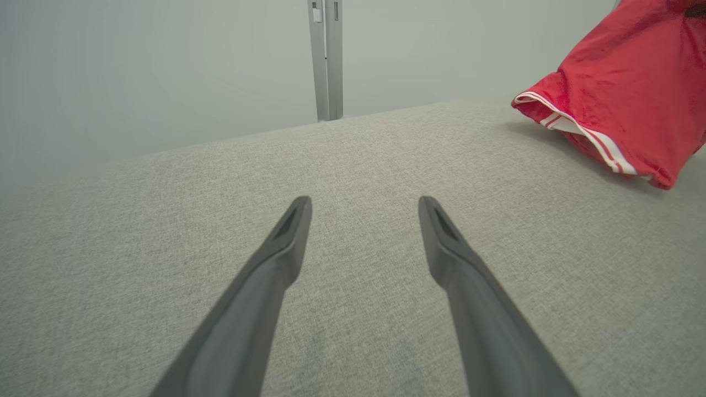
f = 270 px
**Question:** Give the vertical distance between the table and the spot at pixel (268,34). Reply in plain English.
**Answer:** Its height is 2.1 inches.

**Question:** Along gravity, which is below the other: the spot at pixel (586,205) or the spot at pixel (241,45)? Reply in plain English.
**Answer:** It's the spot at pixel (586,205).

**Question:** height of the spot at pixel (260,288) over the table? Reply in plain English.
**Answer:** It's 3.7 inches up.

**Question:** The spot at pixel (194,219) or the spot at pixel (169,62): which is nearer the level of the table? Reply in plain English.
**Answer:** It's the spot at pixel (194,219).

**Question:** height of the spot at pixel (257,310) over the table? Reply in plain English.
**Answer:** It's 3.6 inches up.

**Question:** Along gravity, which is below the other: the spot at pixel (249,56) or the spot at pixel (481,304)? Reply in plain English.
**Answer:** It's the spot at pixel (249,56).

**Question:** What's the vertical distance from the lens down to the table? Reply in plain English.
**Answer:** The camera is at 6.1 inches.

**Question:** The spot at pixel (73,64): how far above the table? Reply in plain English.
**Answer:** Its height is 1.4 inches.

